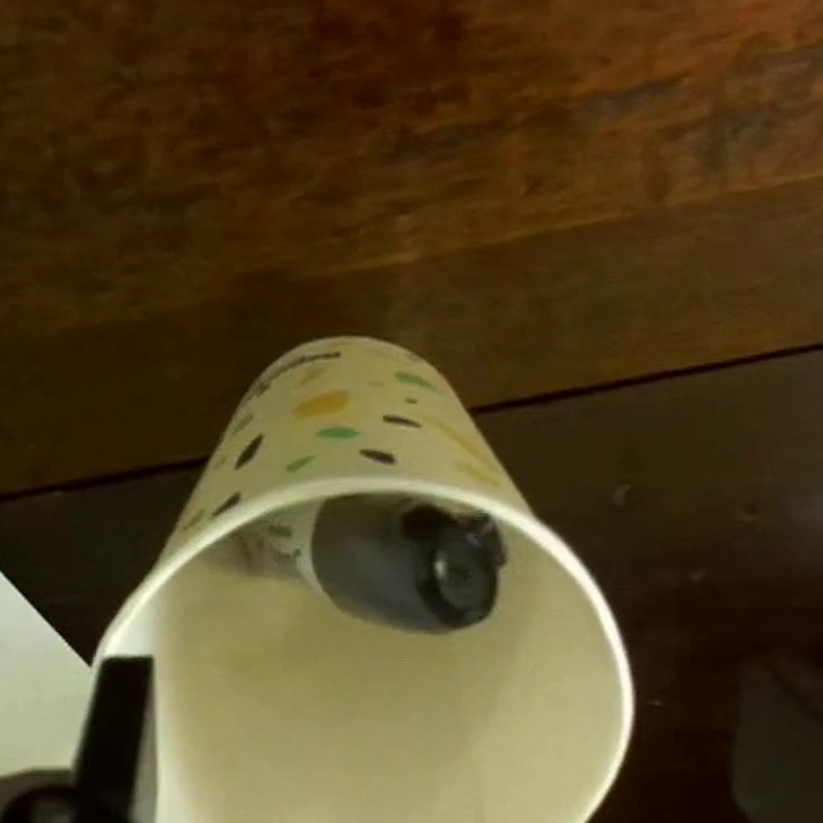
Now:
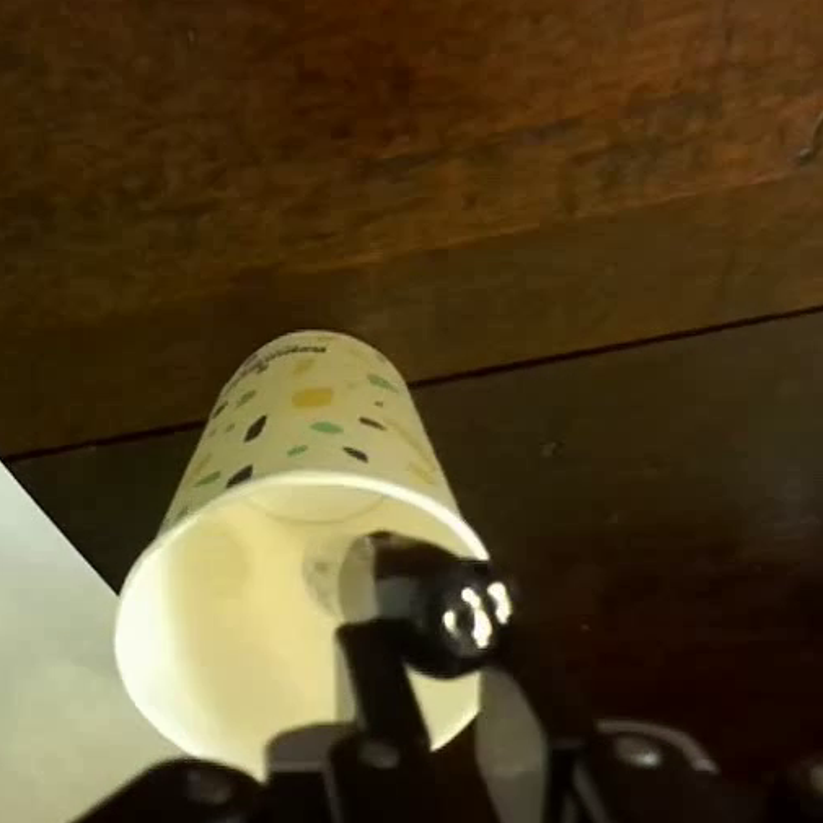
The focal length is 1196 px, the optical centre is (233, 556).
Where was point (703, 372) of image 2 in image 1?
[815, 398]
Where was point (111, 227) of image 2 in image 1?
[79, 220]
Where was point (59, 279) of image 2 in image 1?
[14, 286]
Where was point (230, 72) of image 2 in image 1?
[229, 20]
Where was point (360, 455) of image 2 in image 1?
moved
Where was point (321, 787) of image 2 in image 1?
on the gripper
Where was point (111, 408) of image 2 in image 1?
[81, 445]
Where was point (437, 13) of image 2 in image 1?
out of view
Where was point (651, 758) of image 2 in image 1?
on the gripper
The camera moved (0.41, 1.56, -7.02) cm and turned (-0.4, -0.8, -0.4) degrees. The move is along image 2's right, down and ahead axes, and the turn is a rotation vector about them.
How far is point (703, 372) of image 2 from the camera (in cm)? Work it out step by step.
In image 1: (815, 398)
Lens distortion: small
Corrected for the turn = (815, 398) rotated by (0.4, 0.8, 0.4) degrees = (837, 393)
Shift in x = 837 − 703 = 134 px
Pixels from centre = 837 − 233 = 604 px
Depth = (focal length × move right − pixels from centre × move ahead) ÷ shift = (1196 × 0.41 − 604 × (-7.02)) ÷ 134 = (490.36 − (-4240.08)) ÷ 134 = 4730.44 ÷ 134 = 35.3 cm
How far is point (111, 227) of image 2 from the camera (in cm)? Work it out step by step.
In image 1: (79, 220)
Lens distortion: small
Corrected for the turn = (79, 220) rotated by (0.4, 0.8, 0.4) degrees = (98, 211)
Shift in y = 211 − 227 = -16 px
Pixels from centre = 211 − 556 = -345 px
Depth = (focal length × move down − pixels from centre × move ahead) ÷ shift = (1196 × 1.56 − (-345) × (-7.02)) ÷ (-16) = (1865.76 − 2421.9) ÷ (-16) = -556.14 ÷ (-16) = 34.8 cm
